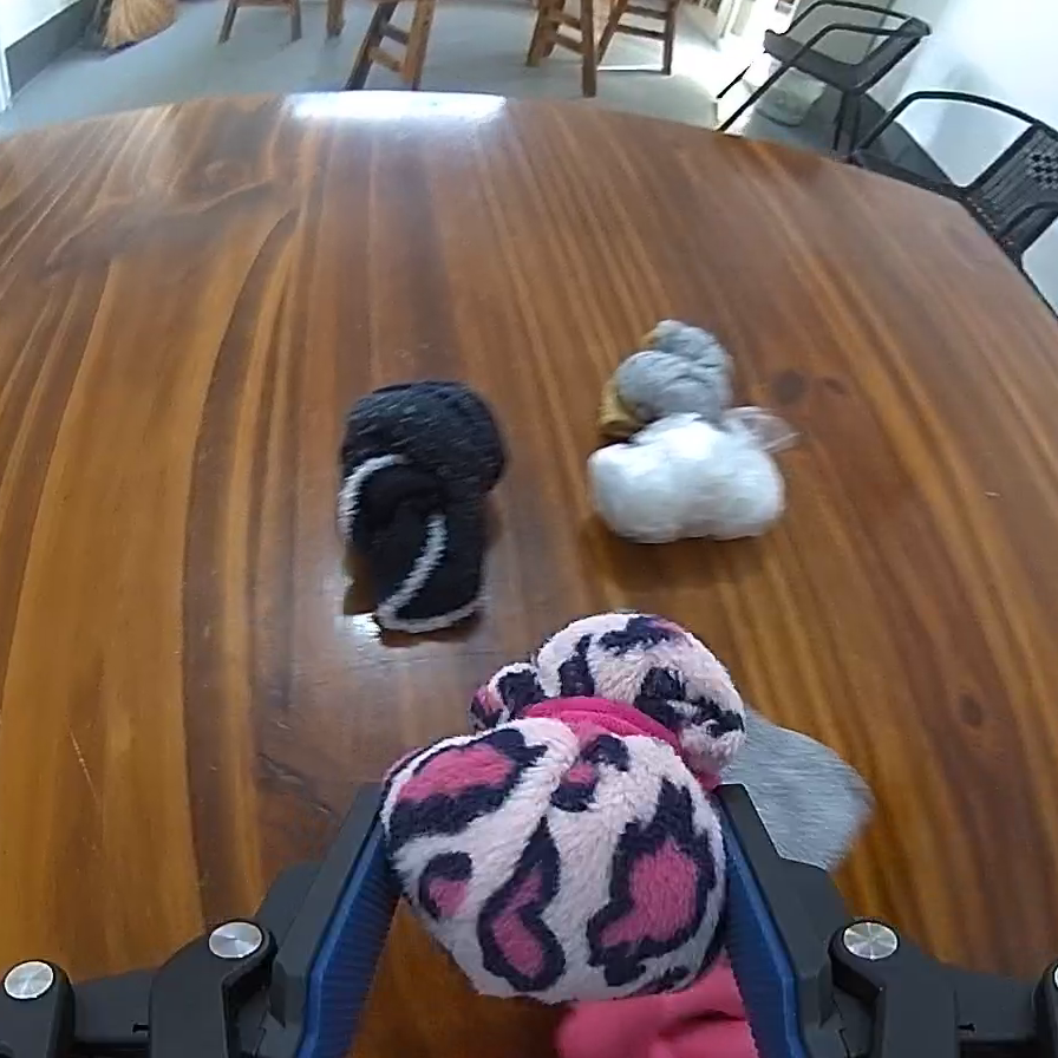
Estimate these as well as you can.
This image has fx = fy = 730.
A robot ignoring depth compares the image sizes of the black sock ball at [423, 504] and the pink leopard-print sock ball at [560, 847]. Would it underestimate or overestimate the true size of the black sock ball at [423, 504] relative to the pink leopard-print sock ball at [560, 847]?
A) underestimate B) overestimate
A) underestimate

Which sits closer to the frame's left border: the small grey ball at [678, 369] or the black sock ball at [423, 504]?
A) the black sock ball B) the small grey ball
A) the black sock ball

Would the small grey ball at [678, 369] need a longer hook than the pink leopard-print sock ball at [560, 847] to pull it in to the camera?
A) no B) yes
B) yes

